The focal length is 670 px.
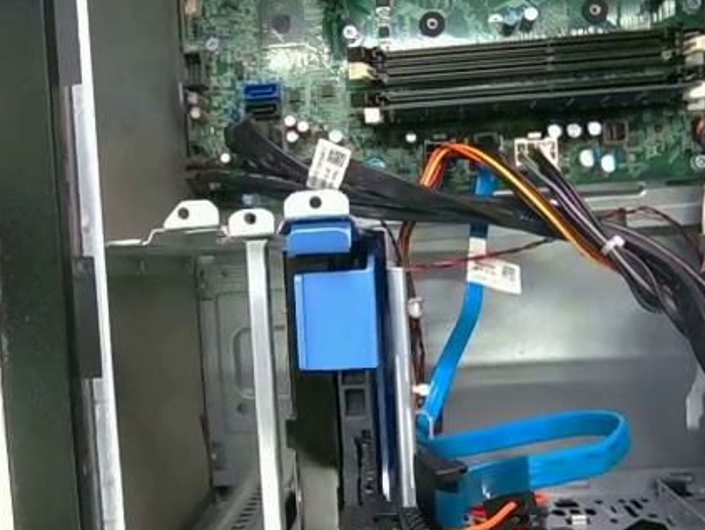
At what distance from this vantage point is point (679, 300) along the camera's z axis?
241mm

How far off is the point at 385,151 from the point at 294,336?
160 millimetres

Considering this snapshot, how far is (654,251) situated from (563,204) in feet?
0.125

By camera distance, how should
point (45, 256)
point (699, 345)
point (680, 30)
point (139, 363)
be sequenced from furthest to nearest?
1. point (680, 30)
2. point (139, 363)
3. point (699, 345)
4. point (45, 256)

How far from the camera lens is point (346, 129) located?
1.048 feet

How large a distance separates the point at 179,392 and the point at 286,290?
0.440 ft

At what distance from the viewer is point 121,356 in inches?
9.04

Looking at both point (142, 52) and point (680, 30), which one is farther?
point (680, 30)

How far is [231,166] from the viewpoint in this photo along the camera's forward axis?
1.007 ft

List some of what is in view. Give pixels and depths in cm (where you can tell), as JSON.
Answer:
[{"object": "disk", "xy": [334, 310], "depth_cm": 17.8}, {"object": "cage", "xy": [253, 377]}, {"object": "cables", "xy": [490, 525]}]

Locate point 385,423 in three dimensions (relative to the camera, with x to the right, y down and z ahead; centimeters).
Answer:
(0.9, 4.5, 18.7)

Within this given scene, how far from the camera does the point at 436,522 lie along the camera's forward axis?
17.5 centimetres

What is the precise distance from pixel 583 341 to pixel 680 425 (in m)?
0.063

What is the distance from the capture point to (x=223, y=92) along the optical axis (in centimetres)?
32.4

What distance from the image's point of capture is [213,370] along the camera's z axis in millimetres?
337

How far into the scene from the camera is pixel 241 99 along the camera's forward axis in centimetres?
32.3

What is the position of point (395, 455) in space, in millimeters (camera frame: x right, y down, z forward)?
(12, 54, 188)

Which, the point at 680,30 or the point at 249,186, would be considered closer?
the point at 249,186
